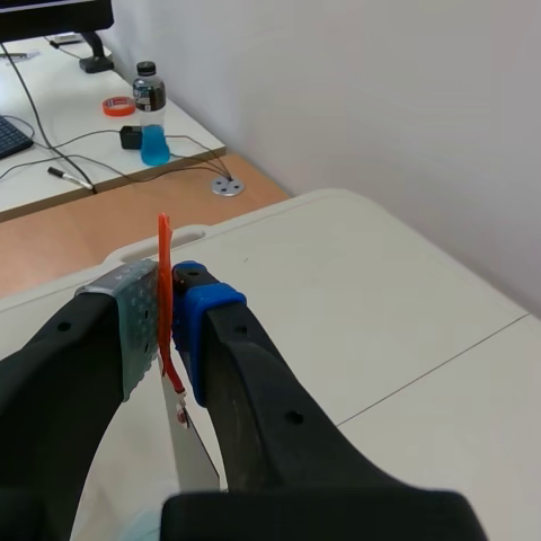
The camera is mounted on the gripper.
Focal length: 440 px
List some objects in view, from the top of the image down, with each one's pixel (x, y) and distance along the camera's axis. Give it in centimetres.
1. plastic bottle: [149, 89], 91.2 cm
2. black power adapter: [131, 136], 105.9 cm

